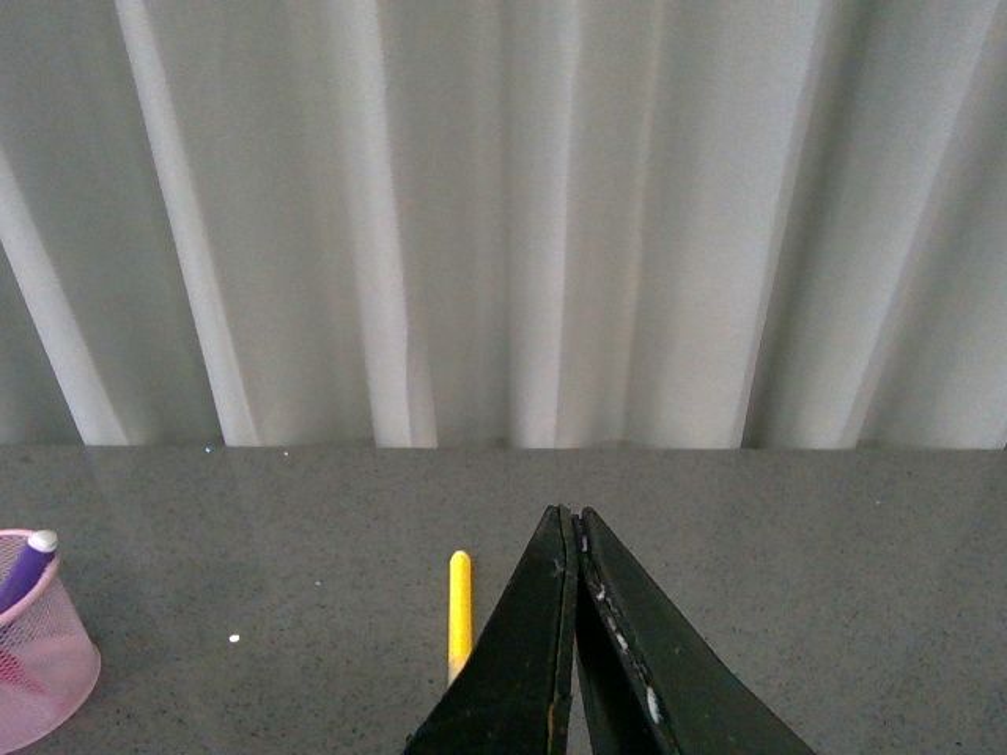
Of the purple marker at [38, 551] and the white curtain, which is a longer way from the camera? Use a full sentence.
Of the pair the purple marker at [38, 551] and the white curtain, the one farther out is the white curtain.
